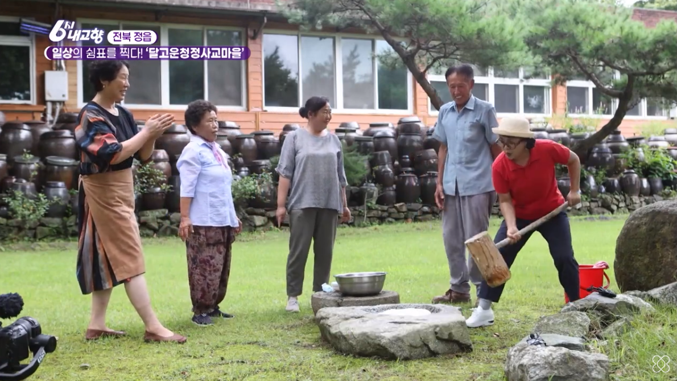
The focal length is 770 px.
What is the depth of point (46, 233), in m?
12.94
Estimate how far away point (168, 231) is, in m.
13.84
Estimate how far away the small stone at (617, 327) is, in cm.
444.5
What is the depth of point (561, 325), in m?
4.46
